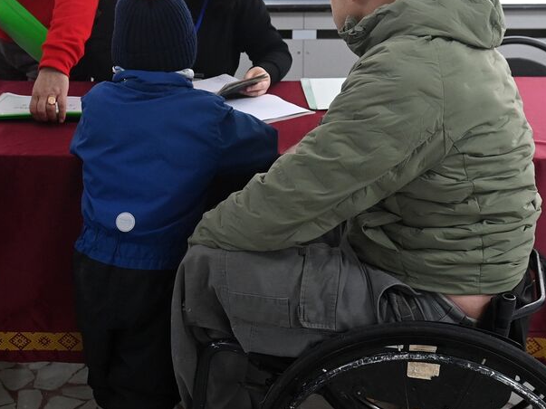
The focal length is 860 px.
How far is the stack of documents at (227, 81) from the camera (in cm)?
211.7
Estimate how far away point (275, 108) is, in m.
2.021
